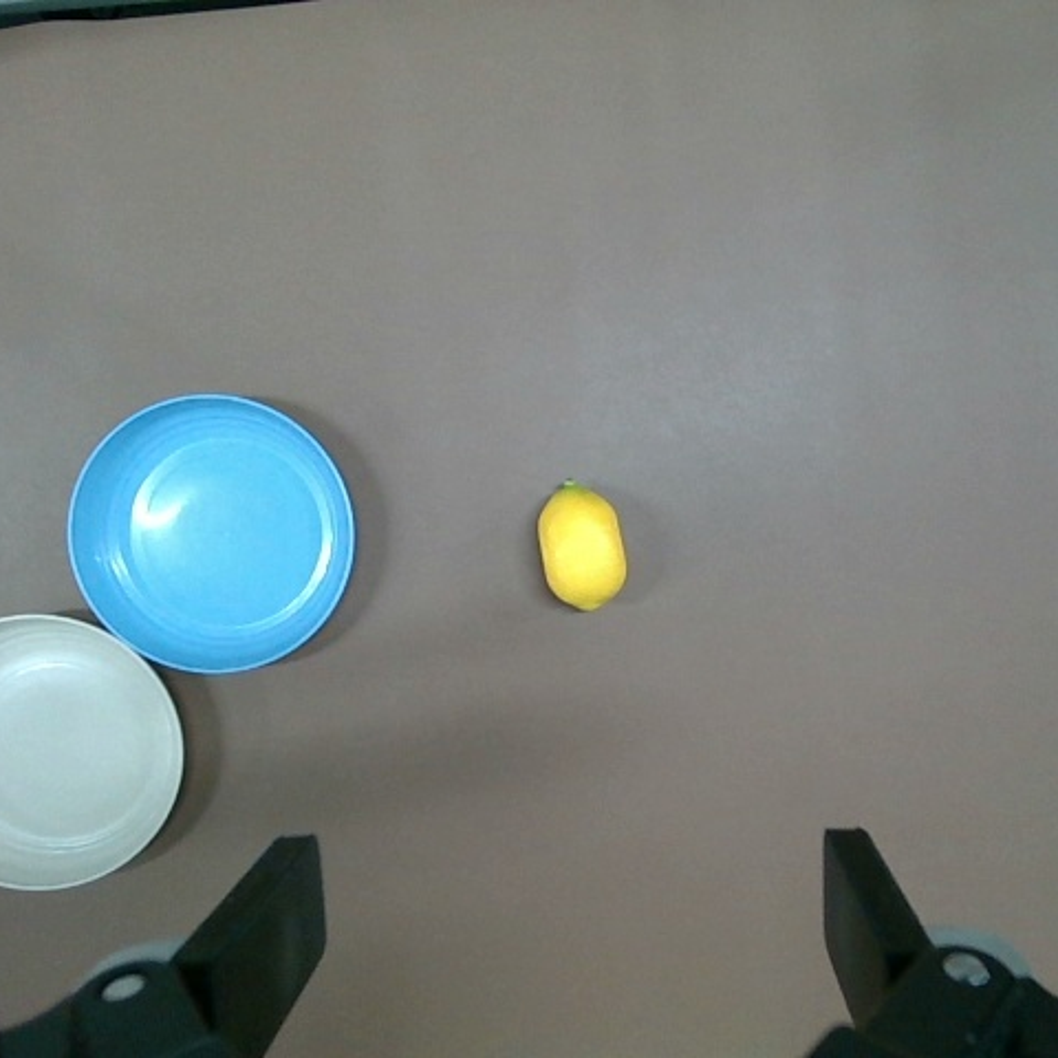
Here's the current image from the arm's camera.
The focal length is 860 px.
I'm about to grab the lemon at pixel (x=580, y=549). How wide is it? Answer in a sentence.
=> The true width of the lemon at pixel (x=580, y=549) is 5.8 cm.
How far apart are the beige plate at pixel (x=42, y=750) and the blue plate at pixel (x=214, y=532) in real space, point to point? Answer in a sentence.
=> The actual distance between the beige plate at pixel (x=42, y=750) and the blue plate at pixel (x=214, y=532) is close to 20.1 cm.
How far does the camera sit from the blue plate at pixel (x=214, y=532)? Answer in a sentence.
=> In this image, the depth of the blue plate at pixel (x=214, y=532) is roughly 61.5 cm.
